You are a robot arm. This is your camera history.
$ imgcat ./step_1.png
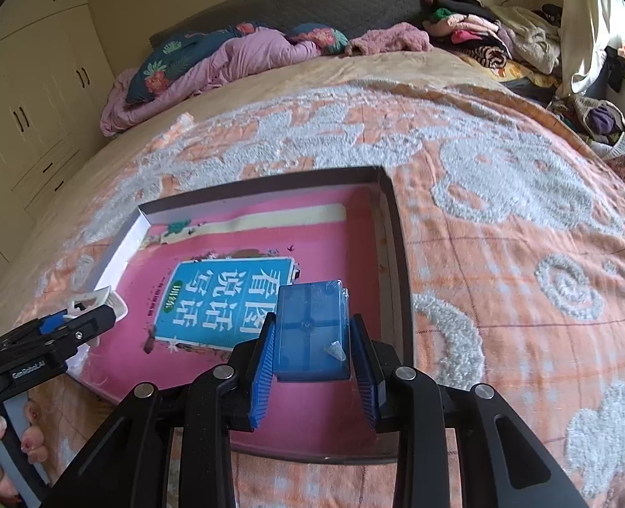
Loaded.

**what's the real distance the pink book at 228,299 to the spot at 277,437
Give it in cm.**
11.2

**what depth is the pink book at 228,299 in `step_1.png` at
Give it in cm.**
20.4

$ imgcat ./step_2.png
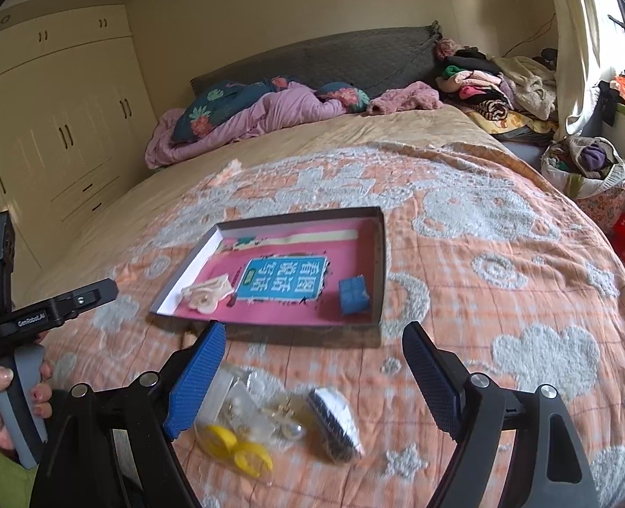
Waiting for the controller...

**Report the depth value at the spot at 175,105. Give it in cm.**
224.8

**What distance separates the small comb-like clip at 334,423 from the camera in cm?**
18.2

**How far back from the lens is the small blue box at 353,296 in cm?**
27.8

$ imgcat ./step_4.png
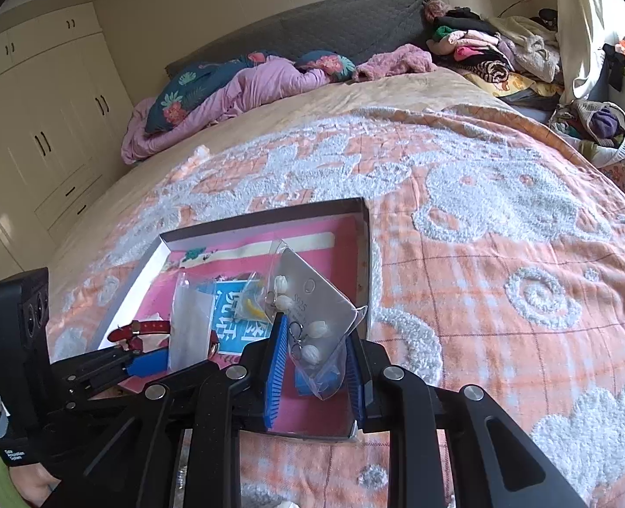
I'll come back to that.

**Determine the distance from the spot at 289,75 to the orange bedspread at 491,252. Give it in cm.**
137.1

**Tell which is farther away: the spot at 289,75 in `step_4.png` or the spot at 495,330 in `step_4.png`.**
spot at 289,75 in `step_4.png`

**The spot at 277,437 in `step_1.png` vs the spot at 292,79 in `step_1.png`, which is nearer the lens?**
spot at 277,437 in `step_1.png`

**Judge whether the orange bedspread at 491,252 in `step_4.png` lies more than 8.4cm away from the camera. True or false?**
true

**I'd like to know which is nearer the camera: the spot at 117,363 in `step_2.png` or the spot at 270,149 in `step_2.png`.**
spot at 117,363 in `step_2.png`

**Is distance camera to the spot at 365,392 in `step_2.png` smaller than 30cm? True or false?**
true

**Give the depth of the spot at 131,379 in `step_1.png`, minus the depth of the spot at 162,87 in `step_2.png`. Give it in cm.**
-195.9

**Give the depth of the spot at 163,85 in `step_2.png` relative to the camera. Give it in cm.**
211.4

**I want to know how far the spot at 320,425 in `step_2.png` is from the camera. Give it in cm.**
18.7

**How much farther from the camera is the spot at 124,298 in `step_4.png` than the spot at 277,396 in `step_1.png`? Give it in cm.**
13.3

